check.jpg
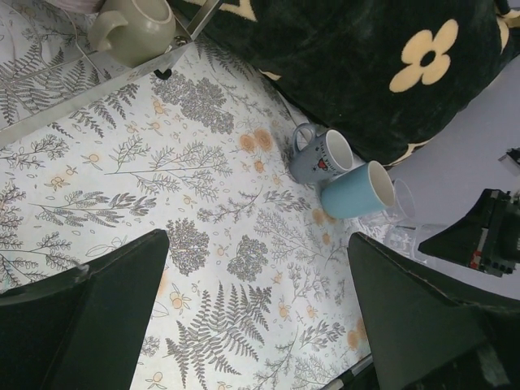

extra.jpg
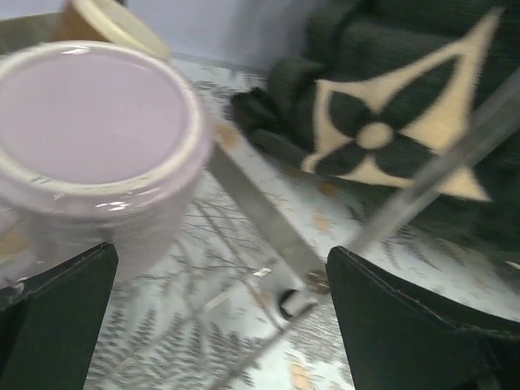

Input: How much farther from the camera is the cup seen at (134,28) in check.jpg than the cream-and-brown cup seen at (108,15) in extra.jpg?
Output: 0.085 metres.
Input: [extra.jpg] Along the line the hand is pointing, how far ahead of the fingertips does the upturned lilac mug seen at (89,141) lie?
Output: Around 0.029 metres.
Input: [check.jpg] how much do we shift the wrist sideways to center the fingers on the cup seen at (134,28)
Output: 0.108 metres left.
